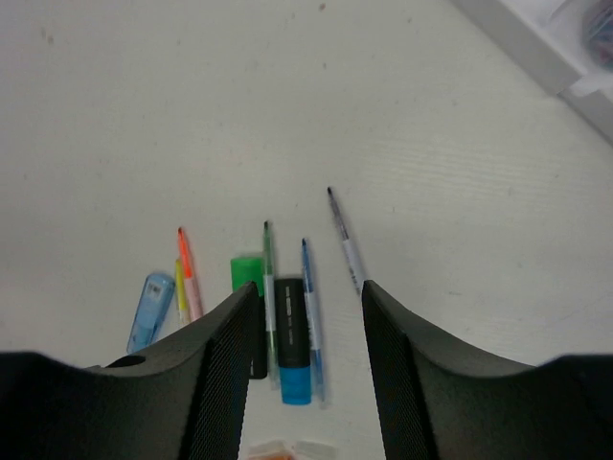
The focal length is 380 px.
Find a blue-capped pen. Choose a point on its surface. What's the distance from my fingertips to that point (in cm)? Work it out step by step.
Where the fingertips would meet: at (310, 281), depth ≈ 14.9 cm
Blue-capped pen: at (311, 301), depth ≈ 31.1 cm
Ahead = object depth − fingertip depth = 31.1 − 14.9 = 16.2 cm
Right of the fingertips ≈ -0.1 cm
Down from the fingertips ≈ 3.6 cm
Distance = √(ahead² + right² + down²) = √(16.2² + (-0.1)² + 3.6²) = 16.6 cm
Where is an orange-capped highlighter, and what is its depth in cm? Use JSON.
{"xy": [192, 292], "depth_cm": 33.4}
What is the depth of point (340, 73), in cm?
30.2
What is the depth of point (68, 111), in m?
0.35
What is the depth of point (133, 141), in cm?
34.2
